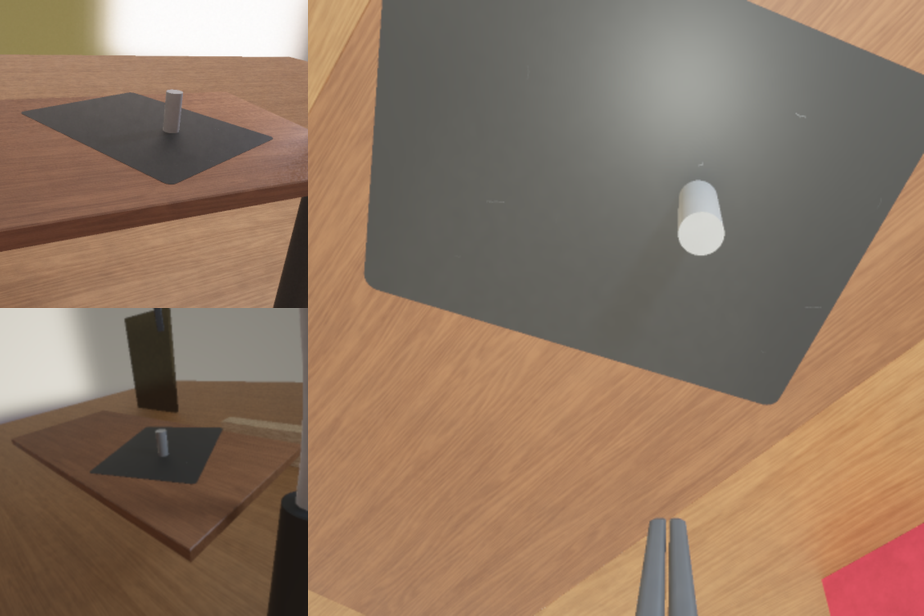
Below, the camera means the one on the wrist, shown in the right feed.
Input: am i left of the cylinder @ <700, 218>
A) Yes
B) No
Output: A
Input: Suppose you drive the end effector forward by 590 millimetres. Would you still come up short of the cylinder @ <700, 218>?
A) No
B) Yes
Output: A
